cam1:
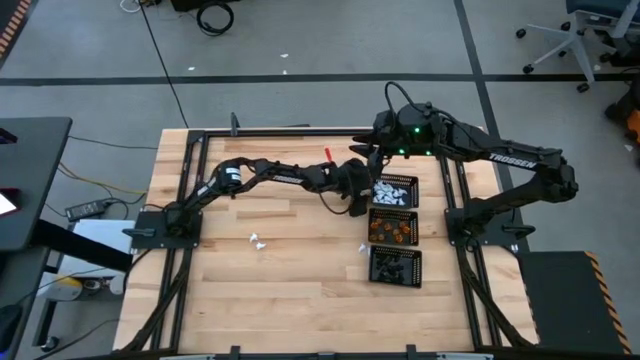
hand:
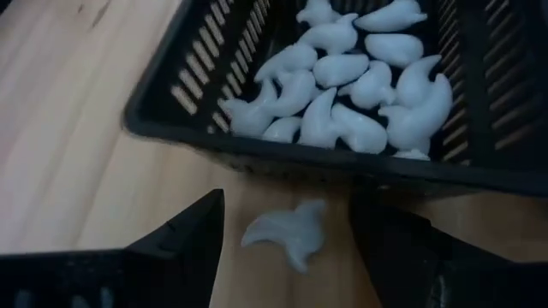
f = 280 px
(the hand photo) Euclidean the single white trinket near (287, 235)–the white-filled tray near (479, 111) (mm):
79
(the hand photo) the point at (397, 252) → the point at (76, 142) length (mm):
155
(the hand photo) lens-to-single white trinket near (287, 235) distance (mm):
106
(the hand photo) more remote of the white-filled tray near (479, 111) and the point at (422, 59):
point at (422, 59)
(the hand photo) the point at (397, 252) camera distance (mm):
77
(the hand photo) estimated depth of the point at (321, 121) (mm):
109
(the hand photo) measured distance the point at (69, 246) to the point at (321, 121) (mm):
118
